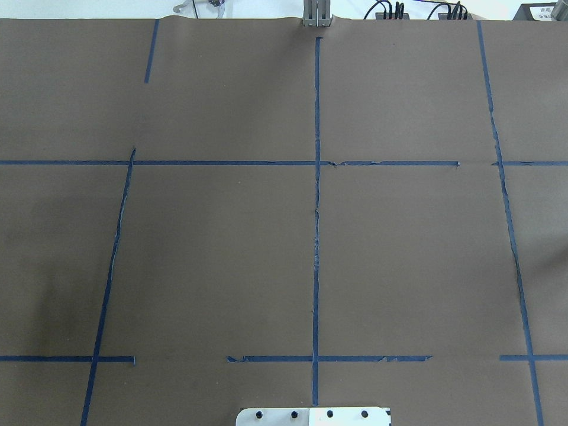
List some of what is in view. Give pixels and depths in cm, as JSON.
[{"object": "small metal cup", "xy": [564, 10], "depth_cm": 107.5}]
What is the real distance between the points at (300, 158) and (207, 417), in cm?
53.3
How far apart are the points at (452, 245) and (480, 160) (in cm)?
20.9
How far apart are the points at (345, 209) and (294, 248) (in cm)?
13.4
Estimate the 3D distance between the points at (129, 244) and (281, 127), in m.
0.41
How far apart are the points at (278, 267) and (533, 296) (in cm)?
50.1
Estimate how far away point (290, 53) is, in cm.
100.1
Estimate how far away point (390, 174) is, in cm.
89.0
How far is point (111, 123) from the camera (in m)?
0.93
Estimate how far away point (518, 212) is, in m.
0.86
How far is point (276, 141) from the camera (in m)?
0.92
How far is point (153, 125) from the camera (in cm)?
92.9
